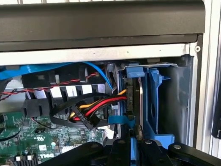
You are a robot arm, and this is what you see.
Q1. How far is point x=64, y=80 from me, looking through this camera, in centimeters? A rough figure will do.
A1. 21 cm

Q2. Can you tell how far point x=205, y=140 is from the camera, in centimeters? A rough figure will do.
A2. 35 cm

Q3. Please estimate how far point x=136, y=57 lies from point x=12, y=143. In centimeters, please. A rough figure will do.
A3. 31 cm

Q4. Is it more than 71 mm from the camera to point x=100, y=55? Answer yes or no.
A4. yes

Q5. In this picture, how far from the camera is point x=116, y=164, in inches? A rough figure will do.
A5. 3 in

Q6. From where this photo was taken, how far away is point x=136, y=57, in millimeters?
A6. 142 mm

